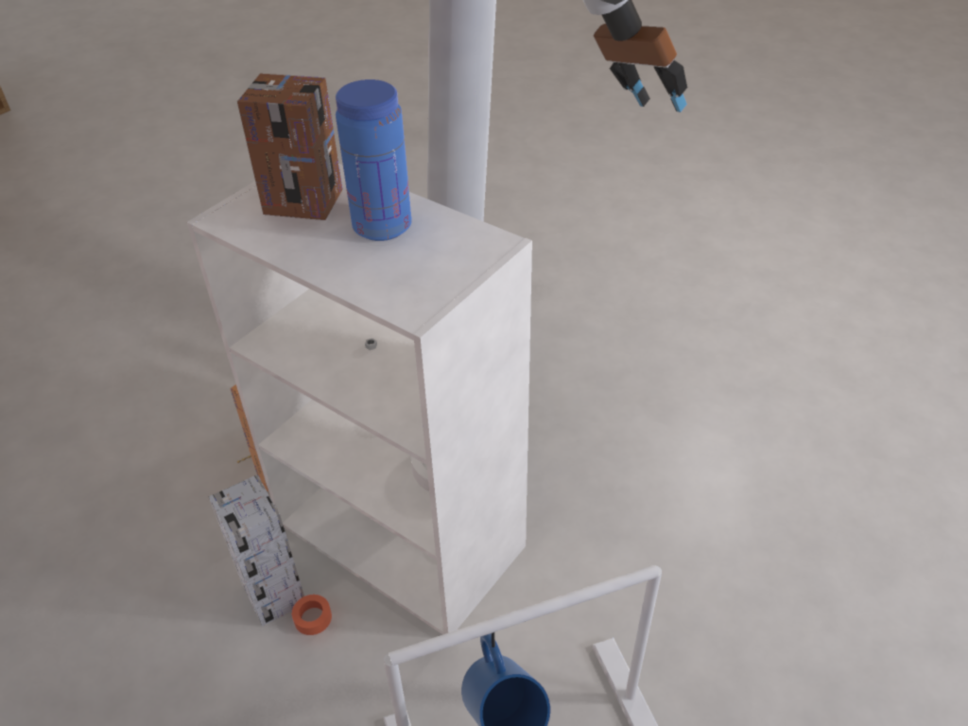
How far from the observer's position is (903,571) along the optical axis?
123.7cm

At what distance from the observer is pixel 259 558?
1.106 meters

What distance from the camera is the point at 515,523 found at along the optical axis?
1207 millimetres

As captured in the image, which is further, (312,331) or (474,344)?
(312,331)

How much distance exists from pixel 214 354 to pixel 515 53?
4.476 feet

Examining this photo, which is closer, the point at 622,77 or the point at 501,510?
the point at 501,510

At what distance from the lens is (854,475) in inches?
53.63

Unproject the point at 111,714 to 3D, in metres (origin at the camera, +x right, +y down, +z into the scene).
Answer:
(-0.473, 0.445, 1.111)

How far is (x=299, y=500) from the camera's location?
52.06 inches

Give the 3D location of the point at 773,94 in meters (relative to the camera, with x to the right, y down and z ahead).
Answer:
(0.751, -0.697, 2.272)

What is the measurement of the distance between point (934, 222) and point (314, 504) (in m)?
1.406

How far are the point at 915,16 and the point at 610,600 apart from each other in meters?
2.238

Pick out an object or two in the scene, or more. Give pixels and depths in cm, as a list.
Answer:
- jar (373,159): 83.8 cm
- mug (507,696): 96.6 cm

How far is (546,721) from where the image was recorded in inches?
34.73

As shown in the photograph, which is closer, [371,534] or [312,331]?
[312,331]

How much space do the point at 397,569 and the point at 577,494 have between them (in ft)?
0.979

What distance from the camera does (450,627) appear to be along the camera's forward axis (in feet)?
3.812

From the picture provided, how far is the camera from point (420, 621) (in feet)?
3.924
